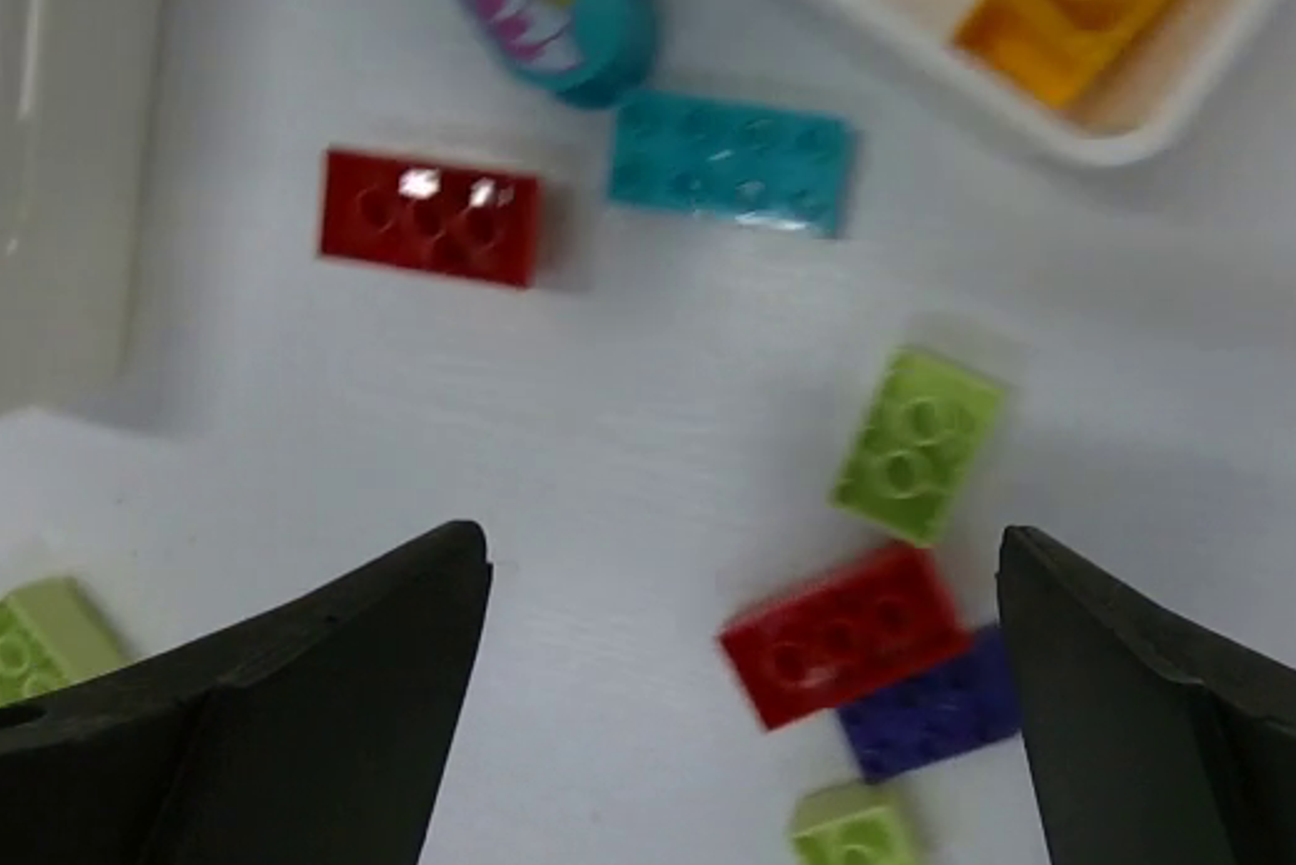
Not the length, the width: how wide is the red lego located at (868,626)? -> about 34 mm
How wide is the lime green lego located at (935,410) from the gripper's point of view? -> about 31 mm
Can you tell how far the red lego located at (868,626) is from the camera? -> about 271 mm
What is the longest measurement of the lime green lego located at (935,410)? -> about 48 mm
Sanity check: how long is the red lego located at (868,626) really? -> about 63 mm
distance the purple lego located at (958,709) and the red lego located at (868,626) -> about 38 mm
